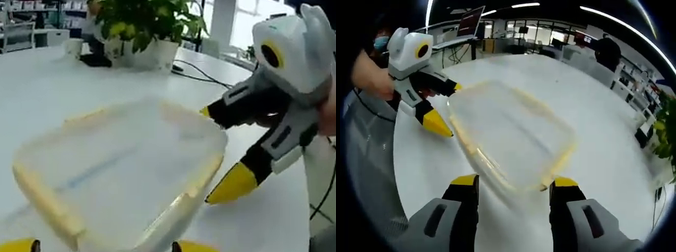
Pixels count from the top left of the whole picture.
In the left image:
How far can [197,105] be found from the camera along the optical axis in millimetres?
473

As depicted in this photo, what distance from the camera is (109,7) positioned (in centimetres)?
57.3

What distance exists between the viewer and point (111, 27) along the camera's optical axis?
1.789 feet

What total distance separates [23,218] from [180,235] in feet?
0.455

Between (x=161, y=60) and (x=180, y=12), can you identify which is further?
(x=161, y=60)

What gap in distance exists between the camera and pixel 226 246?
0.547ft

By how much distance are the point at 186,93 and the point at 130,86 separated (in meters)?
0.145

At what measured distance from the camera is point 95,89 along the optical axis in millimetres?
429

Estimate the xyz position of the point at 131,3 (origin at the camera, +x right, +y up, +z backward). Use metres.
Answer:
(-0.086, 0.383, -0.561)

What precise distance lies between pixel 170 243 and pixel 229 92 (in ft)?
0.557

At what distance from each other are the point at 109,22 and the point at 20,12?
17.301 feet

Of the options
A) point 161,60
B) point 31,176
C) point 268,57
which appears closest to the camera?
point 31,176

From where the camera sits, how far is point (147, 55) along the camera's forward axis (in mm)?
653

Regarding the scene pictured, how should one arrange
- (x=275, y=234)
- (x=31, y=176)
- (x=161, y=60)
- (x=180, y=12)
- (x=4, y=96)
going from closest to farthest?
(x=31, y=176) → (x=275, y=234) → (x=4, y=96) → (x=180, y=12) → (x=161, y=60)

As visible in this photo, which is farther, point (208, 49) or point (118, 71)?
point (208, 49)

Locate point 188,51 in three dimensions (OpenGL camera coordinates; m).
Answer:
(0.198, 0.598, -1.615)

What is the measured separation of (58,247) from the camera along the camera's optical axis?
0.121m

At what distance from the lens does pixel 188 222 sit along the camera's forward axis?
183mm

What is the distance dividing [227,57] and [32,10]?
188.00 inches

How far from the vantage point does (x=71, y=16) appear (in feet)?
14.909

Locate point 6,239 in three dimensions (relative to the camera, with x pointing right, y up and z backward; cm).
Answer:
(-12.0, -9.0, -10.7)

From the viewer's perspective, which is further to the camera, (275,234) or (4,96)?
(4,96)

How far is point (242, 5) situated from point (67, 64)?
5907mm
